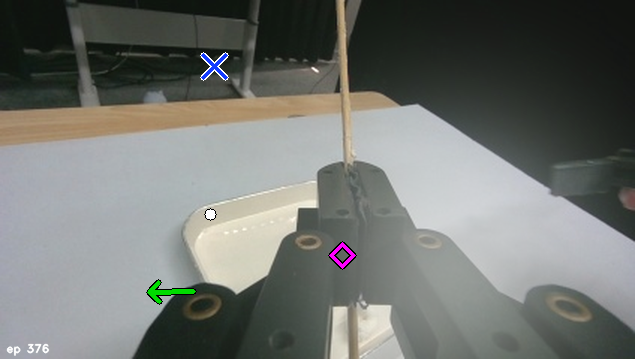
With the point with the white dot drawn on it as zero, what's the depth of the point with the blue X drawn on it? 179.8 cm
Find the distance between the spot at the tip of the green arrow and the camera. 20.9 cm
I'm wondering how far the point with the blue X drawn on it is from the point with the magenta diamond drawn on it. 220.7 cm
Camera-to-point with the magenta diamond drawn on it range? 7.8 cm
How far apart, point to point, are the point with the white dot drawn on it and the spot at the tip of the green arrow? 6.9 cm
